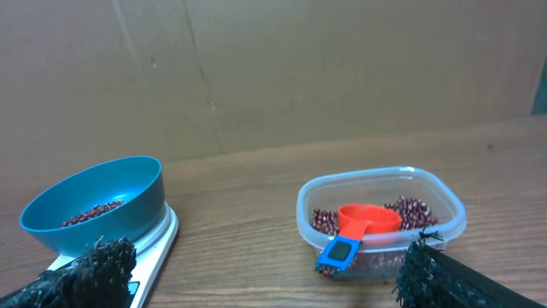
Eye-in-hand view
Would the gripper still be short of the bowl near column 124, row 180 after advancing 8 inches in the direction it points? Yes or no? Yes.
How far sideways must you move the gripper to be aligned with the orange scoop? A rough figure will do. Right: 4 inches.
What's the approach distance from the fingertips to the scale near column 152, row 244? A rough figure will do. 8 inches.
Where's the bowl near column 124, row 180 relative to the claw, left or right? Left.
how much further does the gripper need to advance to be level with the orange scoop
A rough figure will do. 7 inches.
The scale near column 152, row 244 left of the gripper? Yes or no? Yes.
